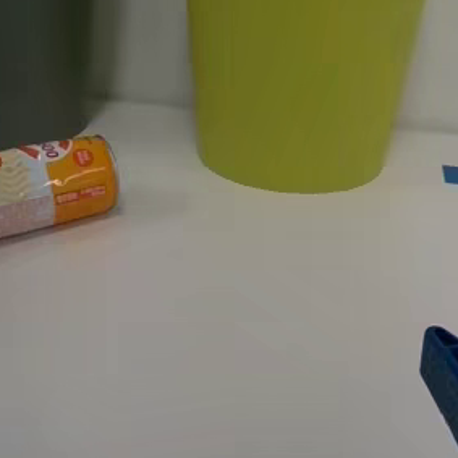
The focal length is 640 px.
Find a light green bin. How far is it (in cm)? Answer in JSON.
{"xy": [305, 10], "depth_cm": 41.4}
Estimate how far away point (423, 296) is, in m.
0.360
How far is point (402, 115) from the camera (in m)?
0.625
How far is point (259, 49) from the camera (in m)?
0.435
